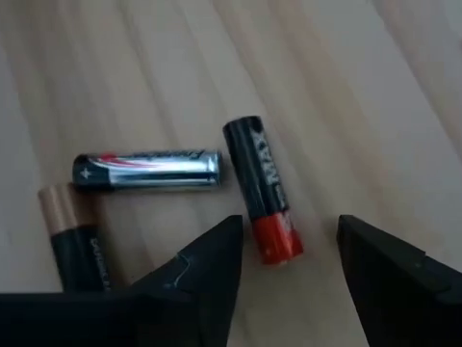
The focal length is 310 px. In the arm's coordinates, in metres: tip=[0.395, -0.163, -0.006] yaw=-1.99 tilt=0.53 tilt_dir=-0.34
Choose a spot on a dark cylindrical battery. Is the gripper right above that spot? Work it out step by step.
Dark cylindrical battery: at (277, 237)
Going straight down, the gripper lands at: (290, 228)
Error right in the image ≈ -0.005 m
Error up in the image ≈ -0.003 m
Image right, in the arm's axes = (cos(yaw), sin(yaw)) = (cos(-1.99), sin(-1.99)) = (-0.407, -0.913)
Image up, in the arm's axes = (-sin(yaw), cos(yaw)) = (0.913, -0.407)
Move = error right × image right + error up × image up = -0.005 × (-0.407, -0.913) + (-0.003) × (0.913, -0.407) = (-0.001, 0.006) m
Goal = tip + move = (0.395, -0.163) + (-0.001, 0.006) = (0.394, -0.157) m
Length of the move = √((-0.001)² + 0.006²) = 0.006 m
Lined up (within 0.02 m)? 0.006 < 0.02, so yes
